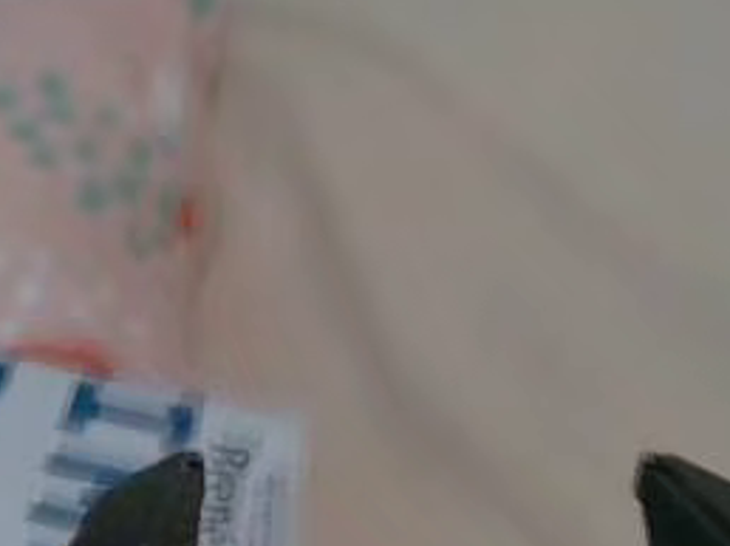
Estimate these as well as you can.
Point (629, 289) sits 484 millimetres from the camera.
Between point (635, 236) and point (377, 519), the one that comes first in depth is point (377, 519).
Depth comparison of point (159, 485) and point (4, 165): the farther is point (4, 165).
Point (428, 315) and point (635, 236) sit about 96 millimetres from each other.
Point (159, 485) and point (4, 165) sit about 353 millimetres from each other.
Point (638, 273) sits 490 millimetres from the camera.
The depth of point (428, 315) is 498 millimetres.
